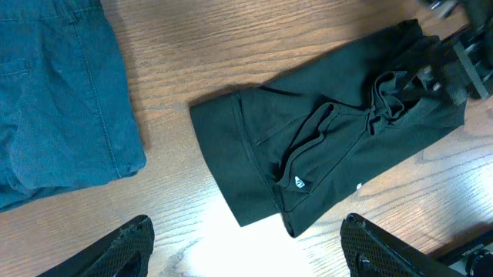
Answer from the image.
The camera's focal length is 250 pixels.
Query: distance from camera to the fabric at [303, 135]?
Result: 14.6in
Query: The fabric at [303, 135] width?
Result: 8.2in
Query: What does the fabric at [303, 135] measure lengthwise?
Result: 11.9in
